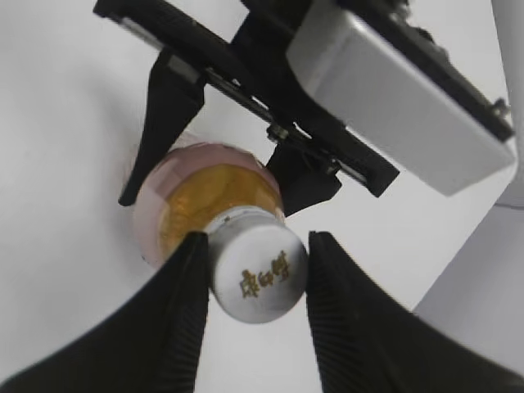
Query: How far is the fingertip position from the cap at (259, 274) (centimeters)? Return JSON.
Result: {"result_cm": 0.4}
